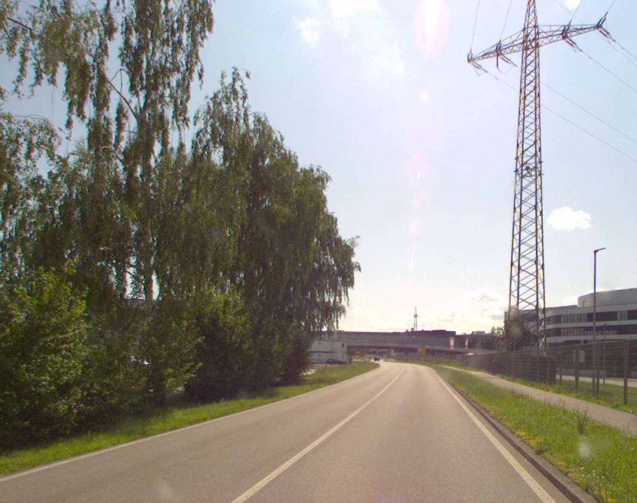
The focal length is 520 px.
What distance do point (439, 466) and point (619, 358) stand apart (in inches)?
420

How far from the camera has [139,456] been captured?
8.47 m

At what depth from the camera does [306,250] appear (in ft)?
91.6

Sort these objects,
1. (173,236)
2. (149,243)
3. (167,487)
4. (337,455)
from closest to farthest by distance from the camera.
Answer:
(167,487) < (337,455) < (173,236) < (149,243)

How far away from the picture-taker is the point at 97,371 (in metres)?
12.5

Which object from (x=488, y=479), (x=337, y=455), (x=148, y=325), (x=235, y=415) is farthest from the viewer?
(x=148, y=325)

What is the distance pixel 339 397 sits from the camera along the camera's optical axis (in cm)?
2050

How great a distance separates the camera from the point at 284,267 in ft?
87.8

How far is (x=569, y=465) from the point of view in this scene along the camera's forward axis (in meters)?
5.63

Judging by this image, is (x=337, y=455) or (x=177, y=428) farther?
(x=177, y=428)

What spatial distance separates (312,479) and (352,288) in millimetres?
35958

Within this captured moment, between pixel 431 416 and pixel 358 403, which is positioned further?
pixel 358 403

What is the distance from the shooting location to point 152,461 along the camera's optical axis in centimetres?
784

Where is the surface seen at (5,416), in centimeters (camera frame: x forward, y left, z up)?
(976, 541, -291)

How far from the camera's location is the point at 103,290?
15584 millimetres

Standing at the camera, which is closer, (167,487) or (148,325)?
(167,487)

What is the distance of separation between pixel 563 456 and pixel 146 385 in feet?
39.8

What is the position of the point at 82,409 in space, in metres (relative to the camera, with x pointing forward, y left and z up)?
(11.20, 4.77, -3.24)

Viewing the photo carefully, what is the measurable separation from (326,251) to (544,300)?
3442 centimetres

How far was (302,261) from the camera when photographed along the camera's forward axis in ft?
102

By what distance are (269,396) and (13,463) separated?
13382mm

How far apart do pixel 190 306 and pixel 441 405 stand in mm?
8900

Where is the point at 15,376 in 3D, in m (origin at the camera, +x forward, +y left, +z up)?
(10.35, 5.48, -2.33)
